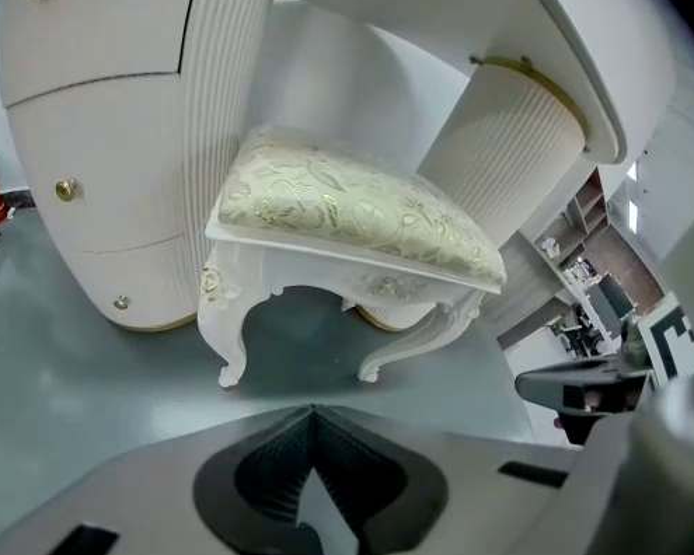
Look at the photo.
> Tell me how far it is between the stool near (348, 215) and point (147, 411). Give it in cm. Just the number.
46.9
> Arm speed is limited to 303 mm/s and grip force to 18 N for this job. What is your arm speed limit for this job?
303 mm/s
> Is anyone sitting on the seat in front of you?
No, the seat is empty.
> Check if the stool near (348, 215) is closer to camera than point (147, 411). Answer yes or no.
Yes.
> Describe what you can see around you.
A cushioned seat with carved white legs stands on a grey-green floor, tucked by a pale vanity or desk with drawers and ribbed supports. A gripper fills the bottom of the view, and another gripper-like device is at the right. Shelves and office-like furniture are visible in the background.
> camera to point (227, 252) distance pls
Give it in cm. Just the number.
13.5
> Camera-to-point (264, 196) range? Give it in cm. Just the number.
11.9
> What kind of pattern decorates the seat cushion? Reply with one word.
Floral
